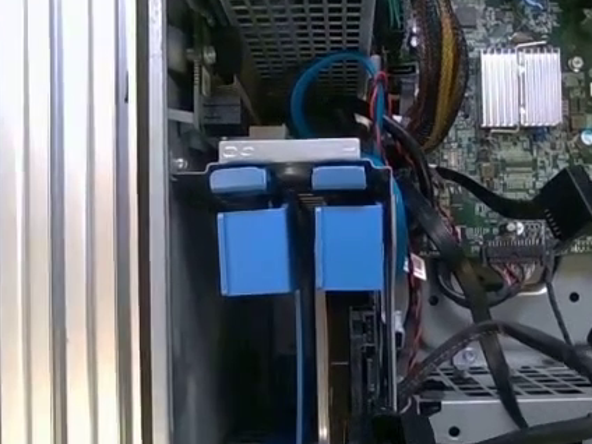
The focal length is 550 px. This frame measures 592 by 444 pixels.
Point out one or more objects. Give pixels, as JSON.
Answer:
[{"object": "small dark wire plug", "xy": [386, 433]}]

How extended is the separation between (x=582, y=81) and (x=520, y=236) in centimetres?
9.4

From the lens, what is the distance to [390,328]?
171 mm

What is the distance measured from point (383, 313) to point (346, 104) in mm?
110

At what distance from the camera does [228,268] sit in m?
0.171

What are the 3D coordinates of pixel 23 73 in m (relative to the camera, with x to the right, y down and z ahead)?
(-0.164, -0.089, 0.354)

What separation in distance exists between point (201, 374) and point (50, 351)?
0.171 m

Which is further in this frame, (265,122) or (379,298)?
(265,122)

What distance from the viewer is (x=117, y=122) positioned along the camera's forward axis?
0.346m

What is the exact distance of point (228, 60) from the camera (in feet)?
0.683

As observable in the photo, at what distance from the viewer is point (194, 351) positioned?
0.198 m

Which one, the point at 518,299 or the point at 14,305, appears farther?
the point at 14,305

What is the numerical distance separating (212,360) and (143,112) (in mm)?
101

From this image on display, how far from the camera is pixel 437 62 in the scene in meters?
0.232

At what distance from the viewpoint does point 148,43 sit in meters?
0.168

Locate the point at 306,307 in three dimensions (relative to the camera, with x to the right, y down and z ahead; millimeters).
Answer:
(4, 29, 182)

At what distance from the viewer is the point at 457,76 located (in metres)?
0.231

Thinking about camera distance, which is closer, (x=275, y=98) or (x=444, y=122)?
(x=444, y=122)
